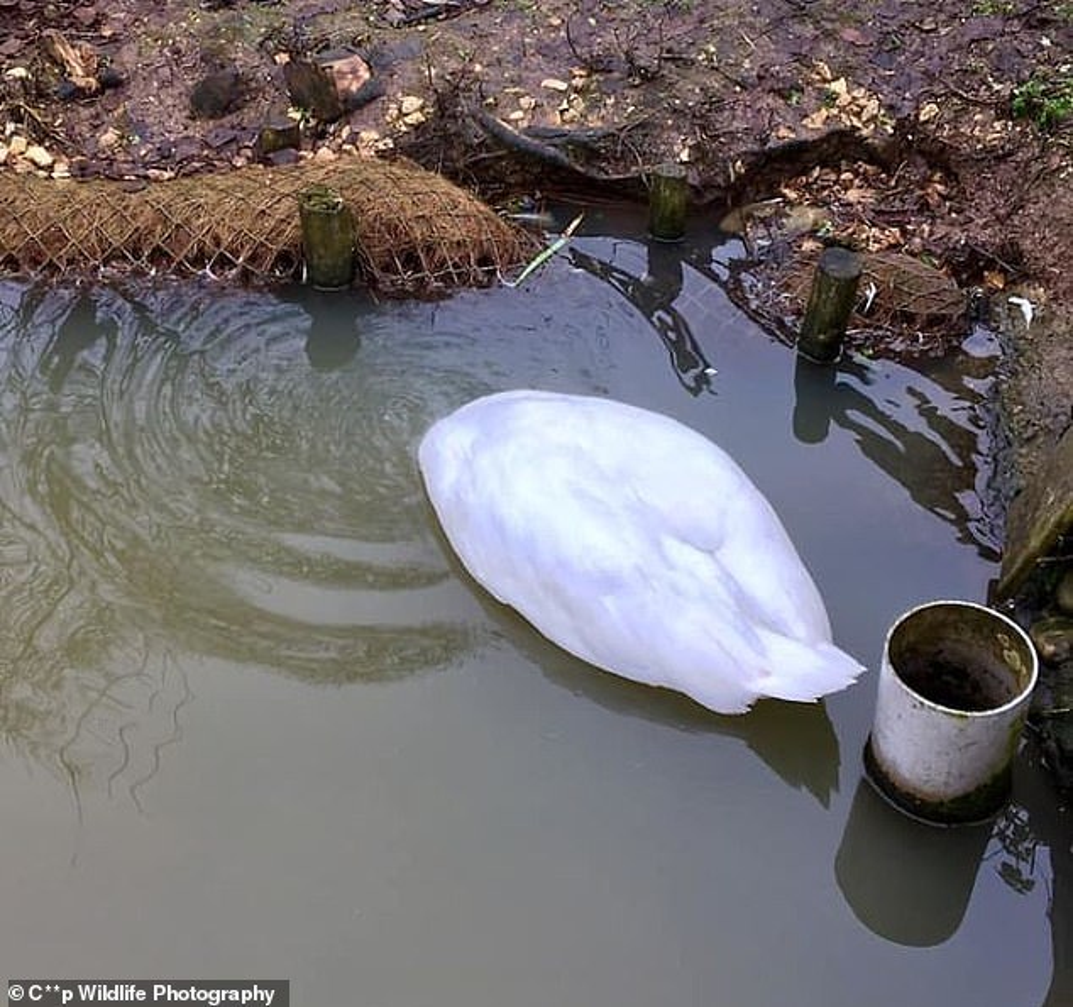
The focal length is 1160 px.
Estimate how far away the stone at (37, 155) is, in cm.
654.7
